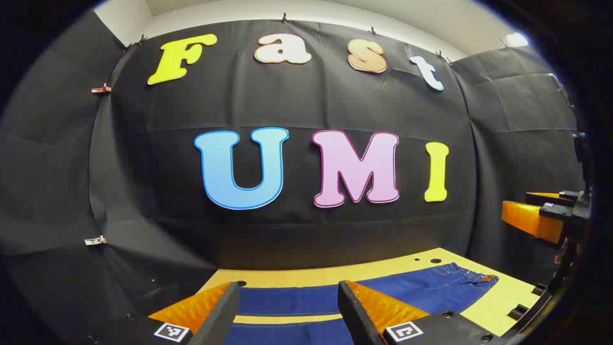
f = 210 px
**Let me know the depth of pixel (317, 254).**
0.78 meters.

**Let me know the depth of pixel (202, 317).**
0.07 meters.

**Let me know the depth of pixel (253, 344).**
0.31 meters.

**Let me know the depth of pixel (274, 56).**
0.70 meters.

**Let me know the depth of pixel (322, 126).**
0.72 meters.

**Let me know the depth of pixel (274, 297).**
0.57 meters.

